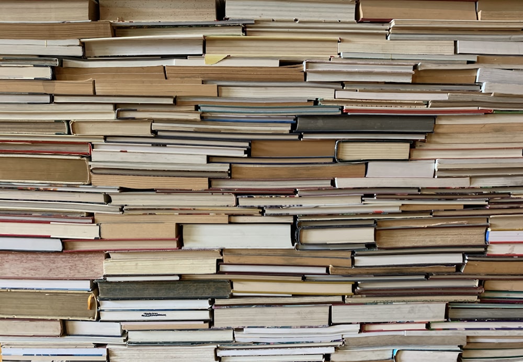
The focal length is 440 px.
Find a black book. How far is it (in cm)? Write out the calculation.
Position in the image: (364, 124)
Edges: (296, 124), (433, 124)
Apparent span = 433 - 296 = 137 px
Actual span ~ 22.7 cm
Depth = focal length * actual span / apparent span = 440 * 22.7 / 137 = 72.9 cm
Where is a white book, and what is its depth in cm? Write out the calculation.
Position in the image: (144, 45)
Edges: (85, 47), (202, 44)
Apparent span = sqrt((202 - 85)**2 + (47 - 44)**2) = 117 px
Actual span ~ 18.8 cm
Depth = focal length * actual span / apparent span = 440 * 18.8 / 117 = 70.7 cm
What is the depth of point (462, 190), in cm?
75.2
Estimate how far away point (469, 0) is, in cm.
70.1
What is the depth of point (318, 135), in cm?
72.6
